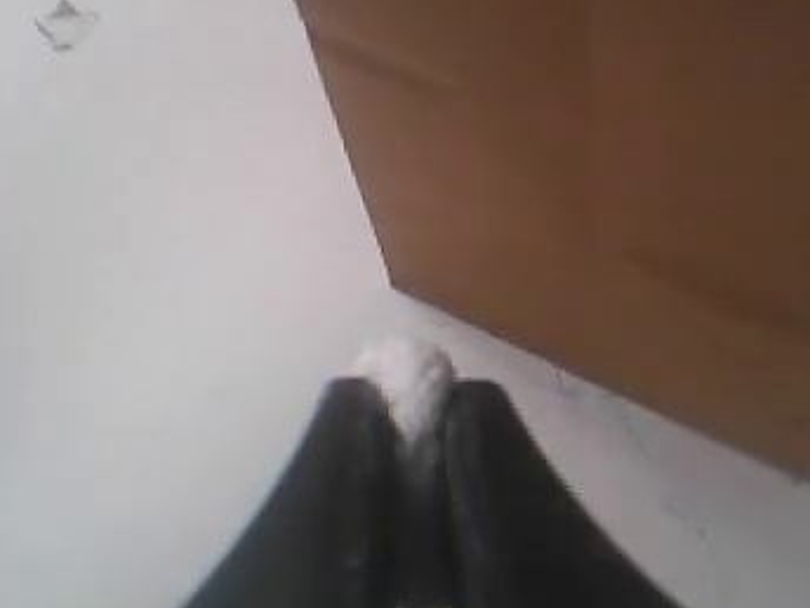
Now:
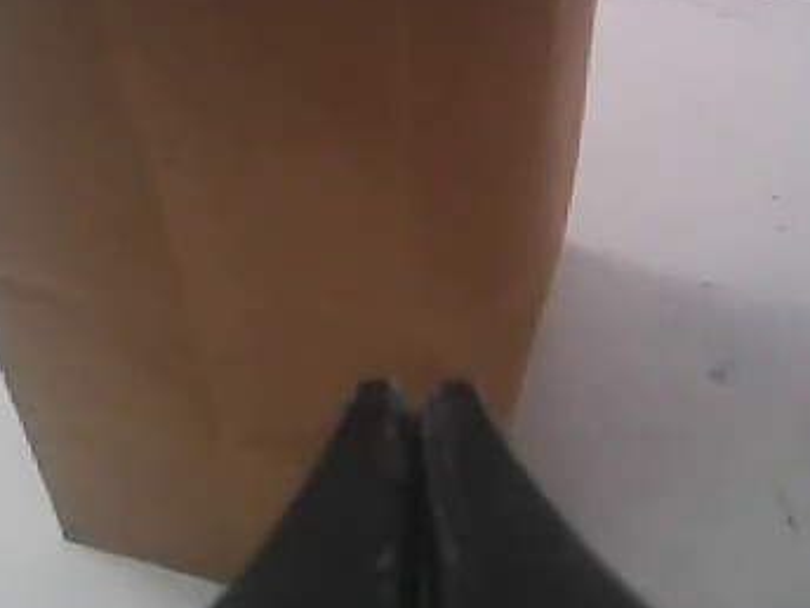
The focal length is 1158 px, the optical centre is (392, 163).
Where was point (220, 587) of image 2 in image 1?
[562, 371]
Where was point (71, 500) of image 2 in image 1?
[403, 256]
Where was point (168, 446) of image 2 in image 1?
[529, 241]
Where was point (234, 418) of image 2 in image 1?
[624, 239]
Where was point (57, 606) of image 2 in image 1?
hidden
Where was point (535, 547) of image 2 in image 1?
on the gripper
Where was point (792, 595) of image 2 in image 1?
out of view
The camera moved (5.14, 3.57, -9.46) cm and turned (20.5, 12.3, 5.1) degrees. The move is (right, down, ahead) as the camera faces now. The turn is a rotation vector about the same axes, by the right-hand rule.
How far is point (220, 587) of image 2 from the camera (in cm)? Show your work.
Same point in image 1: (562, 371)
Lens distortion: small
Corrected for the turn = (562, 371) rotated by (-20.5, -12.3, -5.1) degrees = (356, 838)
Shift in y = 838 - 587 = 251 px
Pixels from centre = 838 - 163 = 675 px
Depth = (focal length · move down - pixels from centre · move ahead) / shift = (1158 · 3.57 - 675 · (-9.46)) / 251 = (4134.06 - (-6385.5)) / 251 = 10519.56 / 251 = 41.9 cm
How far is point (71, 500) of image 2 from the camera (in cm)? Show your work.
Same point in image 1: (403, 256)
Lens distortion: small
Corrected for the turn = (403, 256) rotated by (-20.5, -12.3, -5.1) degrees = (166, 724)
Shift in y = 724 - 500 = 224 px
Pixels from centre = 724 - 163 = 561 px
Depth = (focal length · move down - pixels from centre · move ahead) / shift = (1158 · 3.57 - 561 · (-9.46)) / 224 = (4134.06 - (-5307.06)) / 224 = 9441.12 / 224 = 42.1 cm
